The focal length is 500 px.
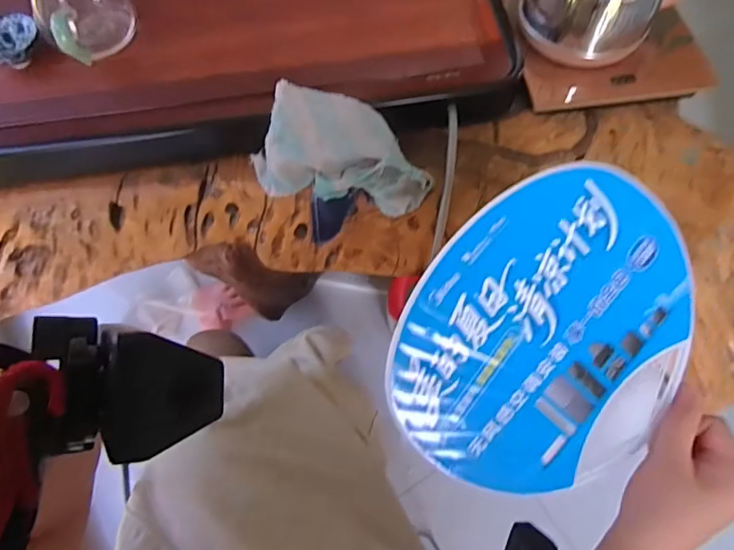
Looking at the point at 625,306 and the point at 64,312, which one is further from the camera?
the point at 64,312

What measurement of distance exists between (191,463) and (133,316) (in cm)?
75.2

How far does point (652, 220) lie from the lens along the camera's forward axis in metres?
0.34

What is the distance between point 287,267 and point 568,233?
365 mm

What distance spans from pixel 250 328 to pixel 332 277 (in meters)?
0.20

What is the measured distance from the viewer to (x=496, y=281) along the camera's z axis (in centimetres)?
33.5

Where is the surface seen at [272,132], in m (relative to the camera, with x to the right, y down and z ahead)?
(-0.089, -0.134, 0.476)

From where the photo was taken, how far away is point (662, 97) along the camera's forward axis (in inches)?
21.81

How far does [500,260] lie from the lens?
1.097 ft

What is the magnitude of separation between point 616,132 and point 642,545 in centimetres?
40.8

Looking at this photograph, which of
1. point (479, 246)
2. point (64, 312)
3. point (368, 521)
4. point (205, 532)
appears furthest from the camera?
point (64, 312)

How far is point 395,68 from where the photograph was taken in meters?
0.52

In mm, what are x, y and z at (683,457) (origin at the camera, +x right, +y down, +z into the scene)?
(217, 125, 346)

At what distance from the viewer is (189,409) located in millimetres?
140

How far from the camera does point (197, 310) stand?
107.7 centimetres

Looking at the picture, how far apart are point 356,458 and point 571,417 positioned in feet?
0.69

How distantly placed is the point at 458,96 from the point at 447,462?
0.38 m

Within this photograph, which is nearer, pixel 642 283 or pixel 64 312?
pixel 642 283

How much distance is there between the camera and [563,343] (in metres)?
0.34

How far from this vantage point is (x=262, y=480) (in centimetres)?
41.2

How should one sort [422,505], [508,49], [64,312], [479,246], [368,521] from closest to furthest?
[479,246] → [368,521] → [508,49] → [422,505] → [64,312]

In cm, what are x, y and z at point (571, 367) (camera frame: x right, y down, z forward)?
(13.9, 6.3, 34.4)

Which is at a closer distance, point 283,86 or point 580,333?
point 580,333
